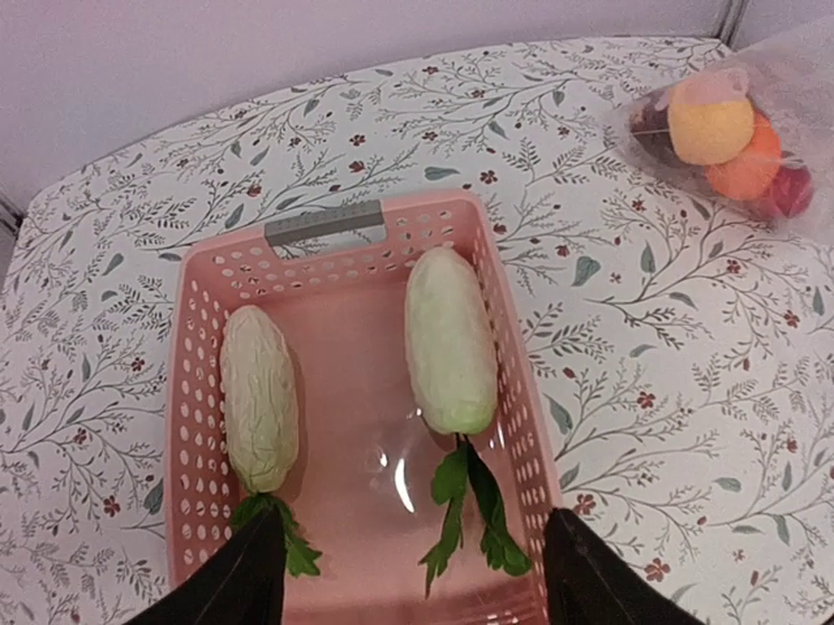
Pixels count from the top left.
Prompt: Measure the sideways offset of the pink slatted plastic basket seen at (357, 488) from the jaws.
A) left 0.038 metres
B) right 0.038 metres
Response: A

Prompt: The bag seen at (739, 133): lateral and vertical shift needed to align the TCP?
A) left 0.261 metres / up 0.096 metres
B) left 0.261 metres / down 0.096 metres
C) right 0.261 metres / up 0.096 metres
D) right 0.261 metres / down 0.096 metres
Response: C

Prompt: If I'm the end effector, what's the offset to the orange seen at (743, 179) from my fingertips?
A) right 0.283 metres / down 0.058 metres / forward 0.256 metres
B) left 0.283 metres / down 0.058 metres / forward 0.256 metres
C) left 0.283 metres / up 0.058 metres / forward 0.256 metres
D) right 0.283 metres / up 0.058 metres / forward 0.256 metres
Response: D

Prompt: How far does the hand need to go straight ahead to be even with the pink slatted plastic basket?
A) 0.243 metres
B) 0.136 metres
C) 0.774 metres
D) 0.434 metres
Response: B

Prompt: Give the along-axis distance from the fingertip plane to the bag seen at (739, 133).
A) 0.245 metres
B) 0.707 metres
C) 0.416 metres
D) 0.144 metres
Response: A

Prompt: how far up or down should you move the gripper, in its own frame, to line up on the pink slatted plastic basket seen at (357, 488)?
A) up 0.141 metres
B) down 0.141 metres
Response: B

